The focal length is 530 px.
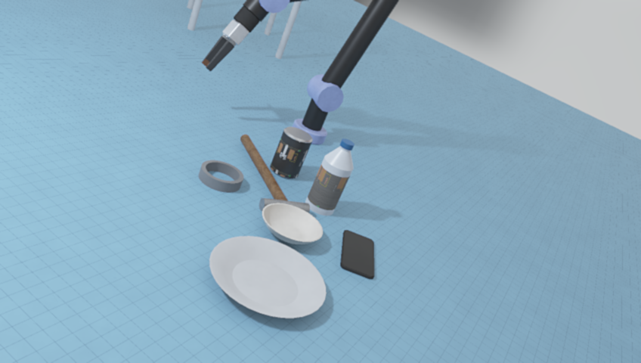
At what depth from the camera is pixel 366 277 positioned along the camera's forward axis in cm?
103.5

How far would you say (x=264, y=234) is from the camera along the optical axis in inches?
40.84

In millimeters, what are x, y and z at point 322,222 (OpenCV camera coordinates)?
(4, 91, 1165)

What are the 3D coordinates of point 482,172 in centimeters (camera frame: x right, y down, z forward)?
(60.2, -3.5, 196.4)

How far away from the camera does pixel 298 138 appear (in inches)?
48.76

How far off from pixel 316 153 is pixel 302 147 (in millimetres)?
256

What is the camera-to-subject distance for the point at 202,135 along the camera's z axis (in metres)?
1.319

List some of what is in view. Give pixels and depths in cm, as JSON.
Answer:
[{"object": "bottle", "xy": [331, 179], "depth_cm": 115.6}, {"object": "hammer", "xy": [268, 178], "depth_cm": 120.0}, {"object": "bowl", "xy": [292, 224], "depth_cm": 110.1}, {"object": "plate", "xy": [267, 277], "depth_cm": 91.5}]

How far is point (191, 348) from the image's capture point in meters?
0.721

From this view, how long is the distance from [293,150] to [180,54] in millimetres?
795

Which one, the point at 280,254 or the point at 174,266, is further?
the point at 280,254

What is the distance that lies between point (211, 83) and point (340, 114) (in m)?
0.486

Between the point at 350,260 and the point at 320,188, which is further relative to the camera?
the point at 320,188

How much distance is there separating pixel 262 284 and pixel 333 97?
747 mm

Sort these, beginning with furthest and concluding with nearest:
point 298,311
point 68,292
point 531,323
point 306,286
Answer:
1. point 531,323
2. point 306,286
3. point 298,311
4. point 68,292

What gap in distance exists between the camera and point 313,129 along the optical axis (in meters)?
1.549

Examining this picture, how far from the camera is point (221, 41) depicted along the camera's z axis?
137.6 cm

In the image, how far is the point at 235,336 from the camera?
2.530 ft
